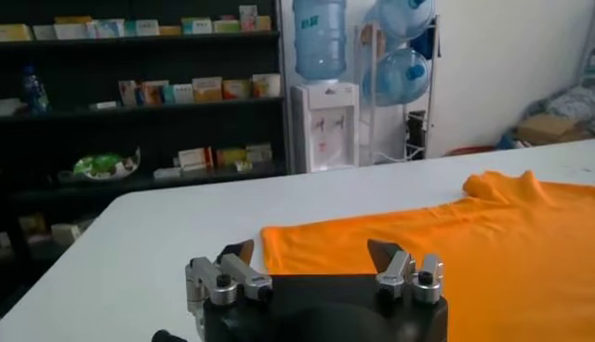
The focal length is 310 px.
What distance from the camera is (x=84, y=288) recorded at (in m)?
0.33

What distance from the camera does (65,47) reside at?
4.834 feet

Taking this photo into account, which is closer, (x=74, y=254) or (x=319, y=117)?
(x=74, y=254)

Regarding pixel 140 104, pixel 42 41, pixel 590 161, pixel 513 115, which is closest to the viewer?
pixel 590 161

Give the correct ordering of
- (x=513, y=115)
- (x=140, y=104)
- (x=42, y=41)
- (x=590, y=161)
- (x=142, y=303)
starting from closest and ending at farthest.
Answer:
(x=142, y=303) → (x=590, y=161) → (x=42, y=41) → (x=140, y=104) → (x=513, y=115)

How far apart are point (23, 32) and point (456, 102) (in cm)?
239.8

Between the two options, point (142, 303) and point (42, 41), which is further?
point (42, 41)

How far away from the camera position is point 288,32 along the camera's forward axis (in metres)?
1.68

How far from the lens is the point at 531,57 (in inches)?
80.38

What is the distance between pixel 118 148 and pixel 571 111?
2.81 m

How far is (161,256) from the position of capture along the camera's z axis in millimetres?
381

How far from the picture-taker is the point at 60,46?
135.5 centimetres

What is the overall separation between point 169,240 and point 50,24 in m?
1.71

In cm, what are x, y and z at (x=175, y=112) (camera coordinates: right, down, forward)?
(-68.3, -35.1, 170.5)

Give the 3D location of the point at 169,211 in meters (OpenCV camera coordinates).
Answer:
(-0.208, 0.057, 0.496)

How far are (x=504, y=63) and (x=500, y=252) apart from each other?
2191 millimetres

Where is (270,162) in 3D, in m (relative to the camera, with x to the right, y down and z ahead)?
(-0.159, -0.079, 1.760)

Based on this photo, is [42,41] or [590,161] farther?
[42,41]

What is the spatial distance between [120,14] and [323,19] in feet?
3.34

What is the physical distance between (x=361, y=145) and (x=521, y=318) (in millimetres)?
1681

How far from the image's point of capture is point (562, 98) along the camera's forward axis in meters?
2.06

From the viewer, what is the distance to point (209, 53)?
1654 mm

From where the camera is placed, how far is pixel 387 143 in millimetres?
2019
